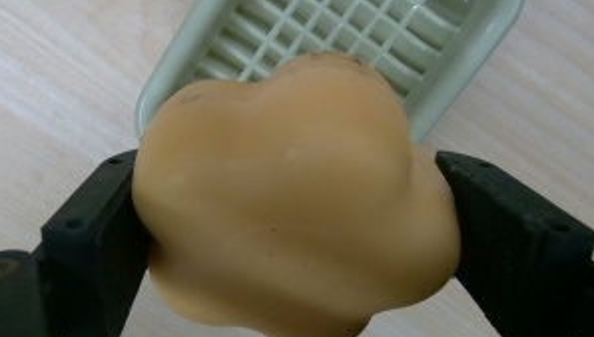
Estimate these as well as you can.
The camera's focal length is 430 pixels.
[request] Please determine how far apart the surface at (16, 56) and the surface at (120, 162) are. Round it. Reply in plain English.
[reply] About 5 inches.
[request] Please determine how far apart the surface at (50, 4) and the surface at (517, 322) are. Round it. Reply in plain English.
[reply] About 7 inches.
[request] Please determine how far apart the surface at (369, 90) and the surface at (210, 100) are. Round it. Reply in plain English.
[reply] About 1 inch.
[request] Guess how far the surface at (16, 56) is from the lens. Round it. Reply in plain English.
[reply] I'd estimate 6 inches.
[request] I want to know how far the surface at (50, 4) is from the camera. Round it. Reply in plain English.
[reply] Around 6 inches.
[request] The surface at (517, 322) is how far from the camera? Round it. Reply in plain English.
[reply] It's 3 inches away.
